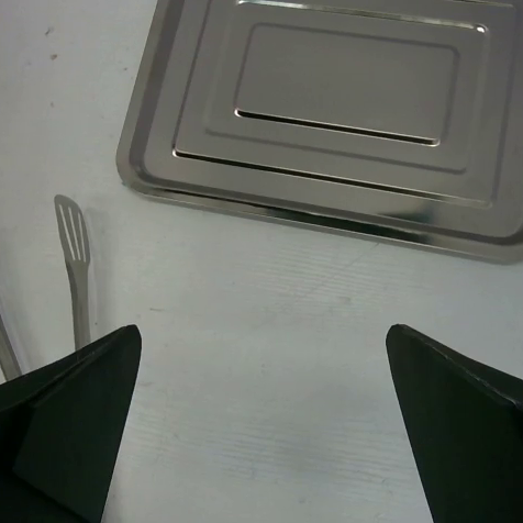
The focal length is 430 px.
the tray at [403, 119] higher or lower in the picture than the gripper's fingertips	higher
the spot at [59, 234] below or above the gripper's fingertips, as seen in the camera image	above
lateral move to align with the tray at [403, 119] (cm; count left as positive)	-11.0
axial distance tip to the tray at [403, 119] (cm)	22.9
